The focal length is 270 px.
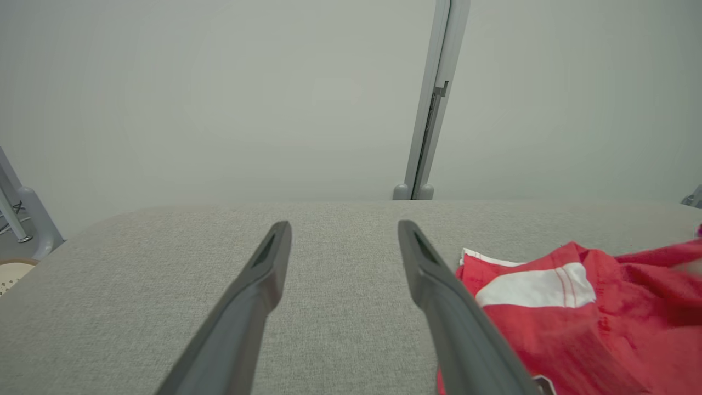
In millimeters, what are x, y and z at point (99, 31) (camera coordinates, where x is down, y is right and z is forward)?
(-348, -488, 485)

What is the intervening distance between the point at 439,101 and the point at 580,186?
0.56 meters

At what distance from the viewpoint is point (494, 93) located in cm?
64.0

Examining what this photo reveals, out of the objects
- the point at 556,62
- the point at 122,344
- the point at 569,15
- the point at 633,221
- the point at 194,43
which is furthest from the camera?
the point at 556,62

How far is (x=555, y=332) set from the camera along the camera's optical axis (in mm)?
165

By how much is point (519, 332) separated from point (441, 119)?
1.929 ft

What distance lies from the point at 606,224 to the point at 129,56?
35.03 inches

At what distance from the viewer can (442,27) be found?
0.56 meters

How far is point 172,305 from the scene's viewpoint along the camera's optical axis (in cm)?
22.1

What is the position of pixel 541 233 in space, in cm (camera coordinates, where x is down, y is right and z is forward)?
(2.9, 24.2, 33.8)

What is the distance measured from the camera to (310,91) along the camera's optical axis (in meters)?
0.60

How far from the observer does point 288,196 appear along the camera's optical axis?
2.353 ft

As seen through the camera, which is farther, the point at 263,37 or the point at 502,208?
the point at 263,37

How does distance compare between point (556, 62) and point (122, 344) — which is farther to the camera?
point (556, 62)

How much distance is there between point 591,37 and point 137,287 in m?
0.95

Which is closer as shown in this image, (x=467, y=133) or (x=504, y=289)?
(x=504, y=289)

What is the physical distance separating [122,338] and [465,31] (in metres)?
0.74

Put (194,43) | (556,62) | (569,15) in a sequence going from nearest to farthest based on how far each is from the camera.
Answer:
(194,43)
(569,15)
(556,62)

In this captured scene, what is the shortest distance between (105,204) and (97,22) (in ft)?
1.40

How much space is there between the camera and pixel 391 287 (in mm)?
245

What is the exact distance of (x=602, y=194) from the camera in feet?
2.71

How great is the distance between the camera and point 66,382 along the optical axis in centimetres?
16.6

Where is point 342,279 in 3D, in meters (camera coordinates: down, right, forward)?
(0.065, -0.008, 0.254)
